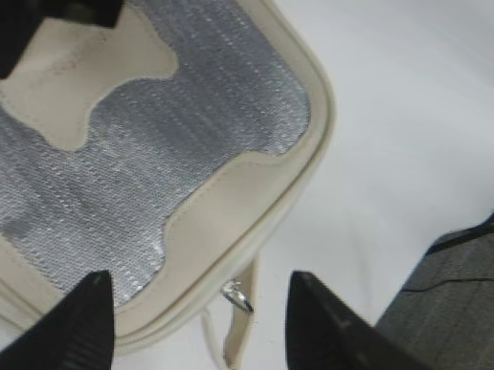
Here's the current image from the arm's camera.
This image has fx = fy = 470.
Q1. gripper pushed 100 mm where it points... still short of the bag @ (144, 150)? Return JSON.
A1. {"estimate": false}

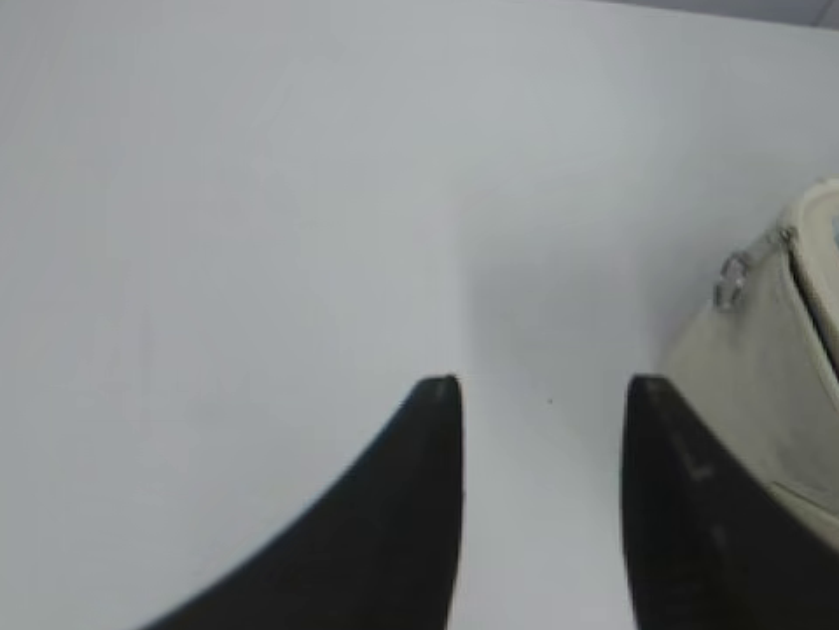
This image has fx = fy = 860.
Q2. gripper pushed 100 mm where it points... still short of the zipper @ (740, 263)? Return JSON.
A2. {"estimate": true}

